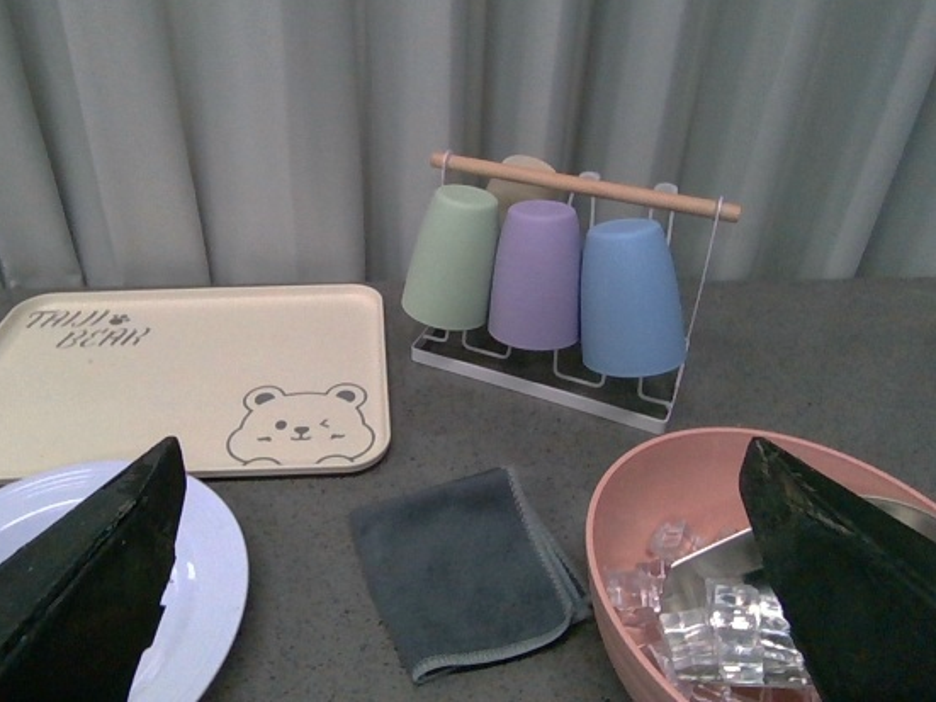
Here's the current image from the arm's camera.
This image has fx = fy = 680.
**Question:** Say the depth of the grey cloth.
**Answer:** 42.5 cm

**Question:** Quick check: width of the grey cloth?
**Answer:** 12.3 cm

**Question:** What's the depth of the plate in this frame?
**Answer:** 39.3 cm

